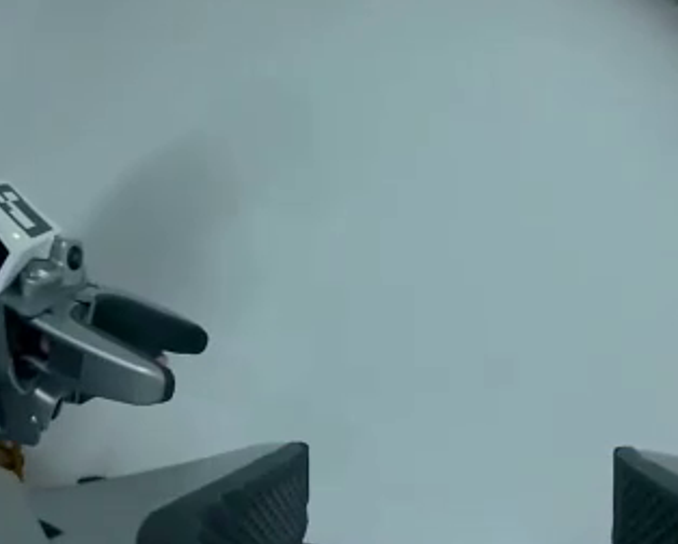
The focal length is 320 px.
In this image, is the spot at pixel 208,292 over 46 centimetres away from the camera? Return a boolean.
true
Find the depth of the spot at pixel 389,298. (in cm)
I'd estimate 69.4 centimetres.
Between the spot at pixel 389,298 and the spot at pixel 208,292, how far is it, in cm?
Roughly 38.6 centimetres.
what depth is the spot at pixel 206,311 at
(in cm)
It's roughly 71.4 centimetres from the lens.
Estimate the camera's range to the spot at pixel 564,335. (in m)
Close to 0.656 metres.
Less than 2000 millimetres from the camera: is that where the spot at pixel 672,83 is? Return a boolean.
true
